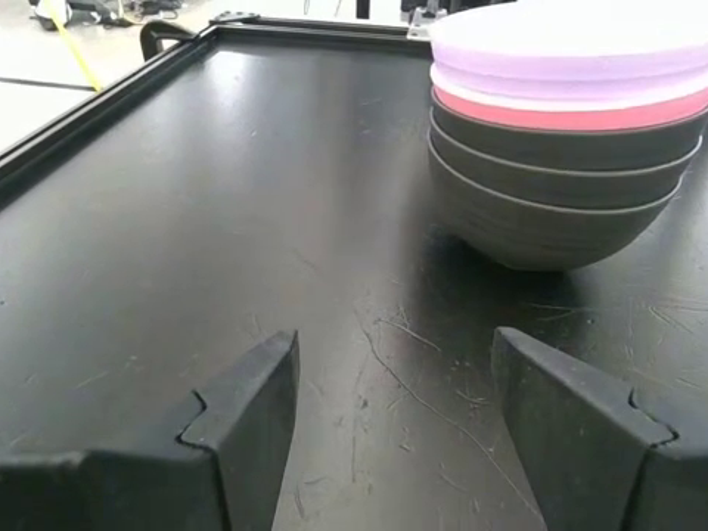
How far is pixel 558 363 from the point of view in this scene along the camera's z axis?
85 mm

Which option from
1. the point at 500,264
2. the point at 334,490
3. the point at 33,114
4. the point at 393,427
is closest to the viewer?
the point at 334,490

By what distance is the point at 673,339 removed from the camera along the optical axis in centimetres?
28.0

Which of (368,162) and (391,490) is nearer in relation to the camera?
(391,490)

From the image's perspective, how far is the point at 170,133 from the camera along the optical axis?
1.565 feet

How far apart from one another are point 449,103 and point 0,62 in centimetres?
412.9

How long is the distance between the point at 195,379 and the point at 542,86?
0.228 metres

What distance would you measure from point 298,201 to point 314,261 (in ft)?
0.253

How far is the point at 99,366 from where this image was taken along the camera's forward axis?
0.259 m

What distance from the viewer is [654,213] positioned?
25.3 cm

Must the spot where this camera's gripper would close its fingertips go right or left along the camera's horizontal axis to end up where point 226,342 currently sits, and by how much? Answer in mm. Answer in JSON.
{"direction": "left", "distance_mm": 83}

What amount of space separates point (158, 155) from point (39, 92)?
10.383ft

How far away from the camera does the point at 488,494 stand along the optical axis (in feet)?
0.686

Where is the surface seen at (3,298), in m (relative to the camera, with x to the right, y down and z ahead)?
(-0.220, 0.021, 0.297)

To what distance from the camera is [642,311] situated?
0.298 meters

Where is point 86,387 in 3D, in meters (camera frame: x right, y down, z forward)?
(-0.140, 0.064, 0.248)

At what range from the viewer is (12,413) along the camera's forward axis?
23.6cm

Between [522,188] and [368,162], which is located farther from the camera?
[368,162]

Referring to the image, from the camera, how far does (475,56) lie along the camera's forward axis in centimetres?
23.2

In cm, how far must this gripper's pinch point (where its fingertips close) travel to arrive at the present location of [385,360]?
16.0

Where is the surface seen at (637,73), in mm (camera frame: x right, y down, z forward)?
(125, -85, 209)

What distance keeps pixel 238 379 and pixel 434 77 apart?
0.781 ft

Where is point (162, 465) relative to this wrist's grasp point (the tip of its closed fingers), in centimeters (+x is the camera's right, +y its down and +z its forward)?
(-2.9, -0.1, -6.3)

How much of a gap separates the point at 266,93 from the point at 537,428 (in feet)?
1.791

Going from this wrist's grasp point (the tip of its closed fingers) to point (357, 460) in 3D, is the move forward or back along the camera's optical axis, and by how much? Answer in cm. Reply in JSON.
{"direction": "forward", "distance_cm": 11.1}

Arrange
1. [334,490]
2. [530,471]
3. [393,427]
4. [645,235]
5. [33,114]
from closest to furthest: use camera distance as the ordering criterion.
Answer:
[530,471] → [334,490] → [393,427] → [645,235] → [33,114]

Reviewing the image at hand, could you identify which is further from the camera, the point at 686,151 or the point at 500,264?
the point at 500,264
